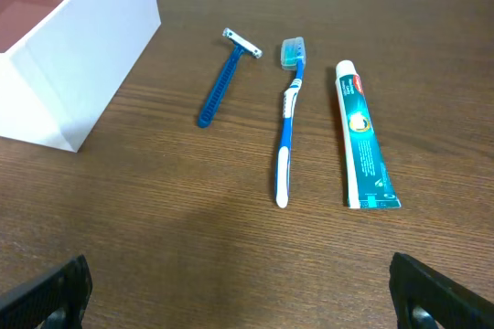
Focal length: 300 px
In order to align with the toothpaste tube located at x=370, y=191, should the arm translate left or right?
=> Right.
In order to align with the toothbrush located at x=294, y=45, should the arm translate left or right?
=> Right.
Estimate the distance between the fingertips and the blue razor located at x=242, y=47. I need it in cm.
=> 25.5 cm.
